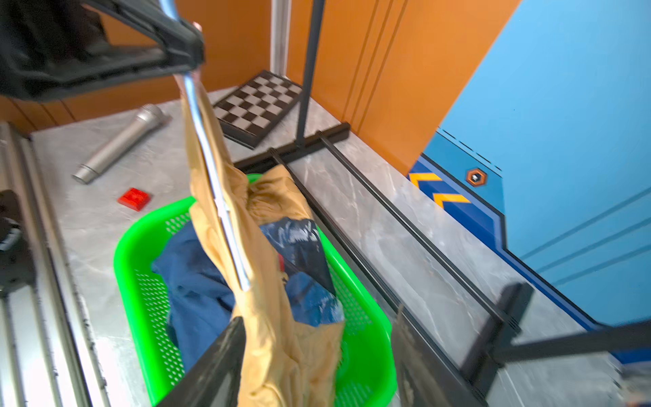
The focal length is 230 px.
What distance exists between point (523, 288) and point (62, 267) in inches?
33.31

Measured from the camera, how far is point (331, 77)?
73.2 cm

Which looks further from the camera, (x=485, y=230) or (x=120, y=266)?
(x=485, y=230)

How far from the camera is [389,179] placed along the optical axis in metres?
0.64

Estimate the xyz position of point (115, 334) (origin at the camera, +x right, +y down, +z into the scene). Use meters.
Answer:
(-0.297, 0.186, 0.332)

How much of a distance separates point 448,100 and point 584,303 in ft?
1.64

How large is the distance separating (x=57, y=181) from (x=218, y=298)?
453 millimetres

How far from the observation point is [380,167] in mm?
665

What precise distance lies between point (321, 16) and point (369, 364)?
524 millimetres

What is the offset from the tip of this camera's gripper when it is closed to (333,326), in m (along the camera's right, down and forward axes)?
(0.019, 0.113, 0.218)

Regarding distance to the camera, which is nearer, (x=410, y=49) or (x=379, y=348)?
(x=379, y=348)

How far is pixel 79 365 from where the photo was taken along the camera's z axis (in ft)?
1.03

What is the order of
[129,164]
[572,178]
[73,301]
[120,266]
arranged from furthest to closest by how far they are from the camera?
[129,164], [572,178], [73,301], [120,266]

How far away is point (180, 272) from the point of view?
0.27m

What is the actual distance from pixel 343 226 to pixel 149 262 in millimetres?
358

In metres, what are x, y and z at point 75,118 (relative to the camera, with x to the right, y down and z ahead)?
(-0.619, -0.190, 0.579)

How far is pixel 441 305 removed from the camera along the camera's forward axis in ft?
1.48

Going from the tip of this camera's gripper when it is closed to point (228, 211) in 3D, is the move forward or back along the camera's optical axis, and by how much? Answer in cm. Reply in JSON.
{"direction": "forward", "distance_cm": 4.0}

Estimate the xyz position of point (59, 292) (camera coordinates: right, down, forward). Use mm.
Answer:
(-403, 137, 353)

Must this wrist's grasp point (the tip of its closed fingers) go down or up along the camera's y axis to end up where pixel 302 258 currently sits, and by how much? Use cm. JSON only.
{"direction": "down", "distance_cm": 3.5}

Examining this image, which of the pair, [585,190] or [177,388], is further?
[585,190]

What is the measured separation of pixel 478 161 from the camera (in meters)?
0.52

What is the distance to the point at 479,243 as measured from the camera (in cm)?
56.6

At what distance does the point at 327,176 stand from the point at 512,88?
408 millimetres

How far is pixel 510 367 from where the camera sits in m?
0.41

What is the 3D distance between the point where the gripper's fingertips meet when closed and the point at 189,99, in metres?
0.13

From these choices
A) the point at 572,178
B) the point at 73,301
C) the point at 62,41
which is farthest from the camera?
the point at 572,178
